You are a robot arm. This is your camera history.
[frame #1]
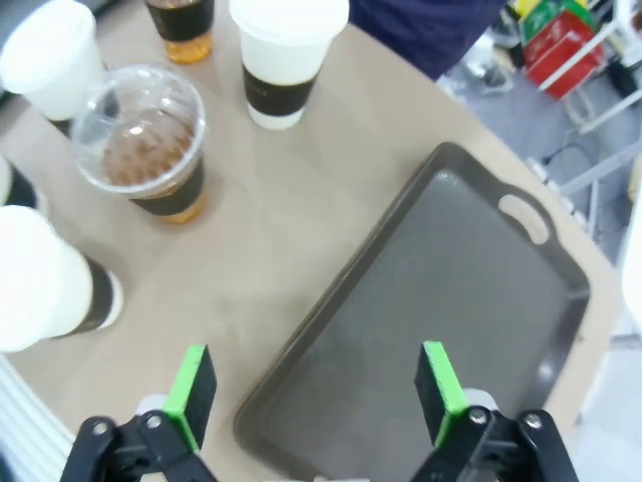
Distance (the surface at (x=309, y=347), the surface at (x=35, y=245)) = 25.1 cm
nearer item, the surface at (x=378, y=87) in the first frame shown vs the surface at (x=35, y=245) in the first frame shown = The surface at (x=35, y=245) in the first frame shown
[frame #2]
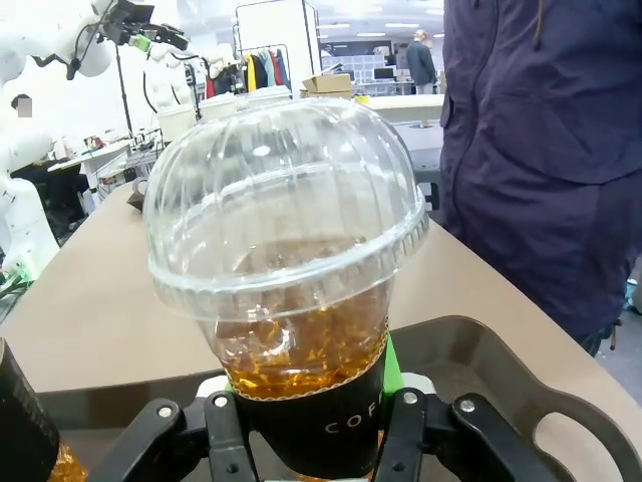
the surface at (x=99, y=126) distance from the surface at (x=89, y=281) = 235.6 cm
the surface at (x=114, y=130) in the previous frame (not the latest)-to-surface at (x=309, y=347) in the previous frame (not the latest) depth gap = 16.7 cm
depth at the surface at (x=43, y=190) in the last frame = 245.1 cm
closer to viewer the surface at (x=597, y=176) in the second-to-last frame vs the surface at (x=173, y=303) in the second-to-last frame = The surface at (x=173, y=303) in the second-to-last frame
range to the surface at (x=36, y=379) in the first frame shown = 27.8 cm
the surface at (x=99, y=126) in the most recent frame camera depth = 215.7 cm
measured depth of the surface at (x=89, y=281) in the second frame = 41.2 cm
